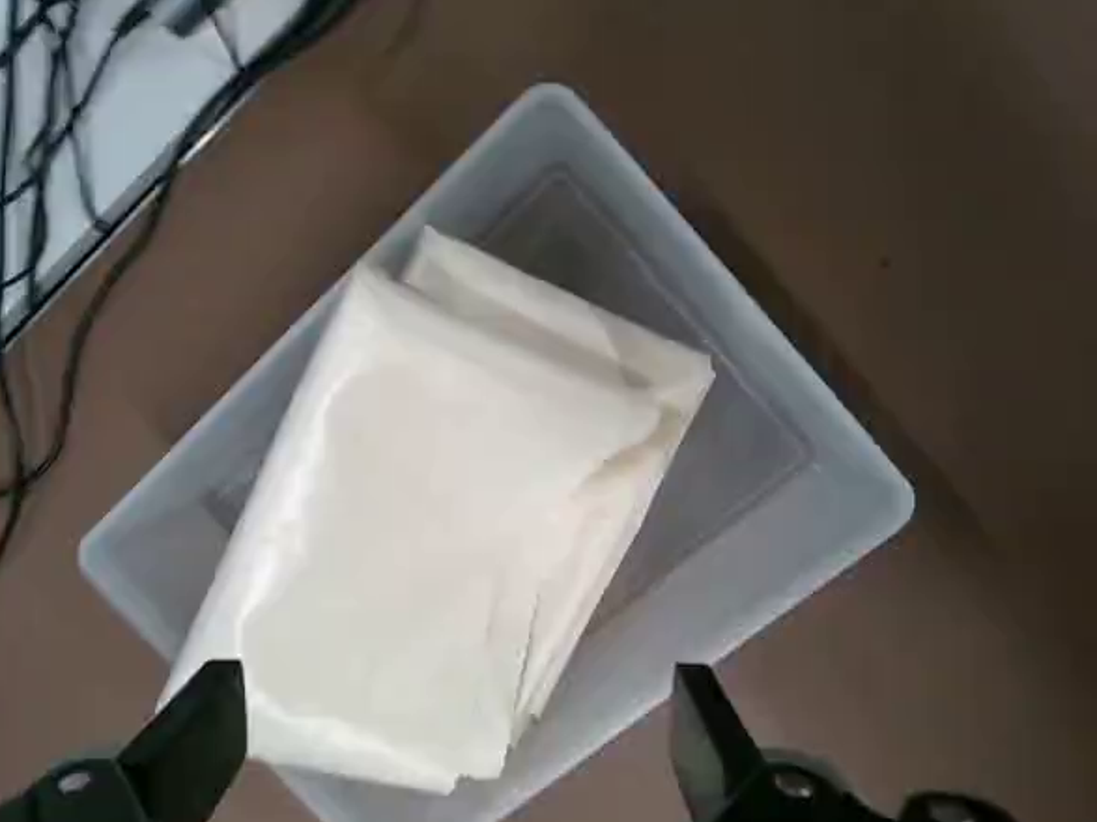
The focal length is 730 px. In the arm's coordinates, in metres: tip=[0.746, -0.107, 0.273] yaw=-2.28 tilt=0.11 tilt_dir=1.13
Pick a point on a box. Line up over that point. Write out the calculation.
Box: at (780, 494)
Where the gripper would land: (531, 495)
Offset right in the picture ≈ 0.131 m
Offset up in the picture ≈ -0.019 m
Picture right, in the arm's axes = (cos(yaw), sin(yaw)) = (cos(-2.28), sin(-2.28)) = (-0.651, -0.759)
Picture up, in the arm's axes = (-sin(yaw), cos(yaw)) = (0.759, -0.651)
Move = offset right * picture right + offset up * picture up = 0.131 * (-0.651, -0.759) + (-0.019) * (0.759, -0.651) = (-0.100, -0.087) m
Goal = tip + move = (0.746, -0.107) + (-0.100, -0.087) = (0.646, -0.194) m
Length of the move = sqrt((-0.100)^2 + (-0.087)^2) = 0.133 m
Lined up before the move (within 0.02 m)? 0.133 >= 0.02, so no
